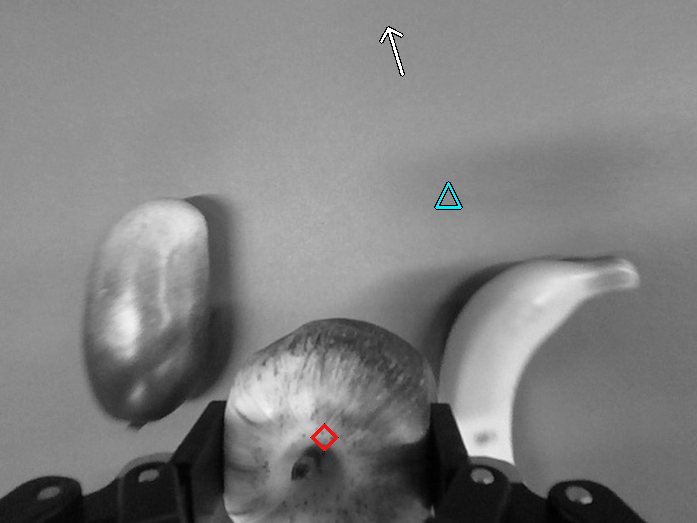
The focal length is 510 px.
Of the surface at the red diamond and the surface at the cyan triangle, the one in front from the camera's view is the surface at the red diamond.
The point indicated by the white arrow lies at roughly 0.271 metres from the camera.
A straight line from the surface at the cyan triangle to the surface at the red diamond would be 0.174 metres long.
